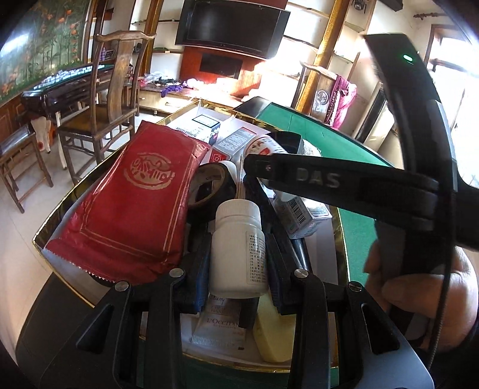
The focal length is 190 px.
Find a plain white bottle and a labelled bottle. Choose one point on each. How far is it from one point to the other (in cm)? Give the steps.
Plain white bottle: pixel (237, 248), depth ≈ 9.4 cm
Labelled bottle: pixel (263, 147), depth ≈ 15.5 cm
Gap in the image plane ≈ 7.3 cm
Depth gap = 15.5 − 9.4 = 6.1 cm
Distance = √(gap in the image plane² + depth gap²) = √(7.3² + 6.1²) = 9.5 cm
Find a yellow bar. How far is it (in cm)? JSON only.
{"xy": [272, 335], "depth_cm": 9.6}
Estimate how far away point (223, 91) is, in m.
2.063
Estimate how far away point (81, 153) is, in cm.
115.9
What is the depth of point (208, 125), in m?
0.237
